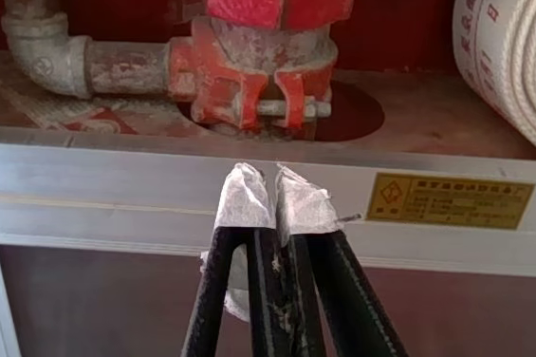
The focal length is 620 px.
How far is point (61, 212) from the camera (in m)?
0.384
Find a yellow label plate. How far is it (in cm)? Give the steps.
Pixel: (418, 199)
Edges: (372, 196), (525, 206)
Apparent size = sqrt((525 - 372)**2 + (206 - 196)**2) = 153 px
Physical size ~ 9.3 cm
Depth = focal length * physical size / apparent size = 620 * 9.3 / 153 = 37.7 cm
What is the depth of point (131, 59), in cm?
40.7
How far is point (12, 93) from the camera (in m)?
0.431
